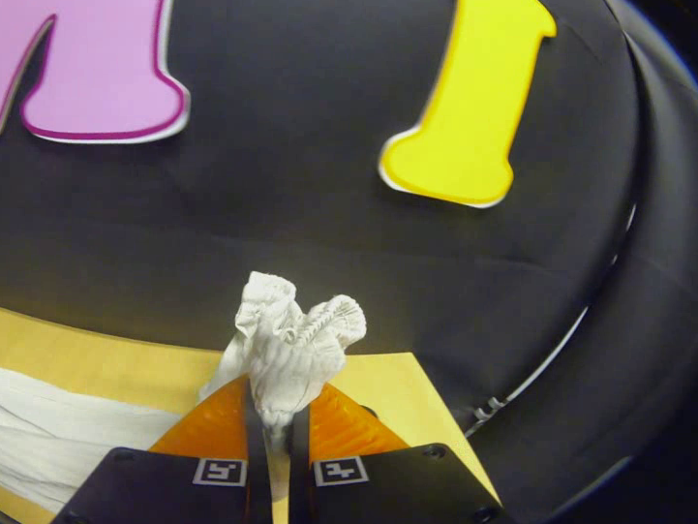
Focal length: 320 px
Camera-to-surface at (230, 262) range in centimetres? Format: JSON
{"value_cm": 28.5}
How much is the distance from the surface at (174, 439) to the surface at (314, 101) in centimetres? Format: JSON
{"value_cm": 23.9}
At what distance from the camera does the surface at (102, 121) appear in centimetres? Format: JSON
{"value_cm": 15.5}
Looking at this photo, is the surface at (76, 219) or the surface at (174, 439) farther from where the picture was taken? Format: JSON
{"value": "surface at (76, 219)"}
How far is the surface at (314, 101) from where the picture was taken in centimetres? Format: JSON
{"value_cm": 19.9}
